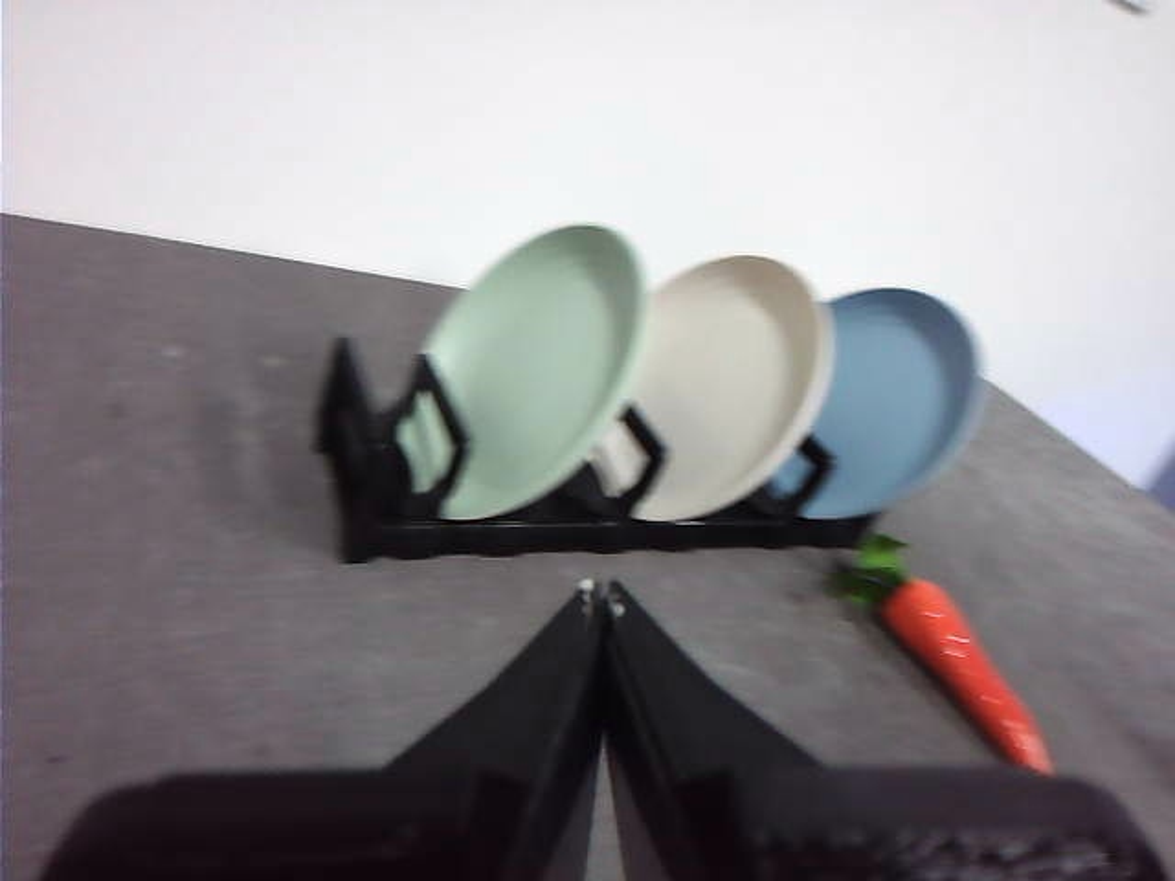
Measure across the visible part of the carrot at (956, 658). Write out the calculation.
Actual size ~ 3.6 cm
Edge pixels: (938, 676), (978, 638)
Apparent size = sqrt((978 - 938)**2 + (676 - 638)**2) = 55 px
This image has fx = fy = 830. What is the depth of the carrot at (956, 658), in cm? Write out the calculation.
Distance = focal length * actual size / apparent size = 830 * 3.6 / 55 = 54.3 cm
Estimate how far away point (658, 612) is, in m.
0.515
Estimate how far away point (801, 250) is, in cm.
96.7
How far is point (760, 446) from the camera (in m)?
0.525
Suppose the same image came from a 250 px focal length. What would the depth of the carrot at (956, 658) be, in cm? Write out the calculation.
Distance = focal length * actual size / apparent size = 250 * 3.6 / 55 = 16.4 cm
